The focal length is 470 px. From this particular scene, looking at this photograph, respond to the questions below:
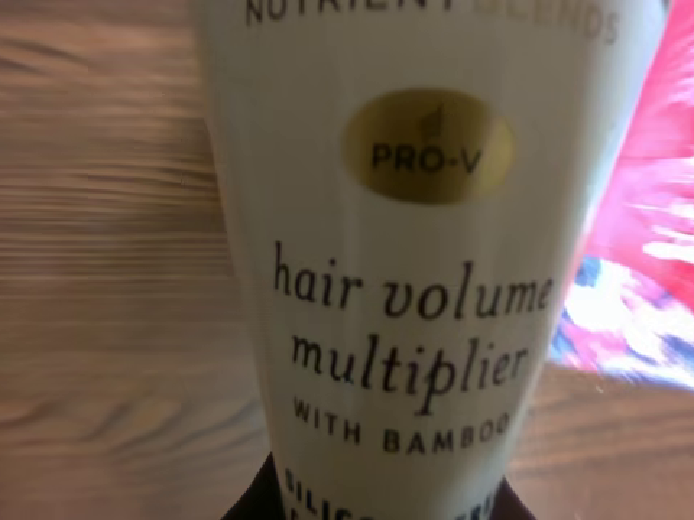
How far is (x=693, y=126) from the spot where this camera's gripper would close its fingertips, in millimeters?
114

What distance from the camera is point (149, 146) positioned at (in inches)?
7.27

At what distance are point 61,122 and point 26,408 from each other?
0.457ft

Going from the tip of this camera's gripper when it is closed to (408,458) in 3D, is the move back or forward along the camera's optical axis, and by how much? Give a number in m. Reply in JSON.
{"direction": "back", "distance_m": 0.043}

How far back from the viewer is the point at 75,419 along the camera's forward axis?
0.757ft

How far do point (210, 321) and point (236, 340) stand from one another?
14mm

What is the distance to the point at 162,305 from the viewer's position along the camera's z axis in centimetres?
20.8

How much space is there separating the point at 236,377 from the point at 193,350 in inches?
0.92

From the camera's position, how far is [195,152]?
18.5 centimetres

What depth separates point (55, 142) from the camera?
7.29 inches

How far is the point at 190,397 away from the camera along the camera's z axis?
22.4 centimetres

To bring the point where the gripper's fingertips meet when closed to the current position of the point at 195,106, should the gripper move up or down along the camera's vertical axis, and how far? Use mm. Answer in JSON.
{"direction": "up", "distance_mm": 92}

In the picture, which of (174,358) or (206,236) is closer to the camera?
(206,236)

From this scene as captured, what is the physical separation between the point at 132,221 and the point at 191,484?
14.0 centimetres

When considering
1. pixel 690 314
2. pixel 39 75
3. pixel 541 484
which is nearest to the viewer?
pixel 690 314

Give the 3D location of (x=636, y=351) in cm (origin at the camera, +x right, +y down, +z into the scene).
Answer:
(9.2, 2.9, 14.4)

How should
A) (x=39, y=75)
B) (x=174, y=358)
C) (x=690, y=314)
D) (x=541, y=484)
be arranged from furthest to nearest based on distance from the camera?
(x=541, y=484)
(x=174, y=358)
(x=39, y=75)
(x=690, y=314)

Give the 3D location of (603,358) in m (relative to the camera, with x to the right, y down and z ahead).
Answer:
(0.082, 0.032, 0.145)

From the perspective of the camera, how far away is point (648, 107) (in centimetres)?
11.9

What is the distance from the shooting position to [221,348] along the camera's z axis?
0.215 m

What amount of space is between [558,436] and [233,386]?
0.160m

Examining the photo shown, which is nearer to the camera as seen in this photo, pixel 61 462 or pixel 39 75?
pixel 39 75

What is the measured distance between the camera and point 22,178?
191 millimetres

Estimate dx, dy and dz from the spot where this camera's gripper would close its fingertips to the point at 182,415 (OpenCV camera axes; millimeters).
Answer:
(-82, 41, 133)

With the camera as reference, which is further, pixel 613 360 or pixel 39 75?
pixel 39 75

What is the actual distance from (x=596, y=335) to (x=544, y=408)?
0.094m

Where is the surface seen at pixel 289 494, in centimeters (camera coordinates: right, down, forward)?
(-0.7, 3.0, 6.0)
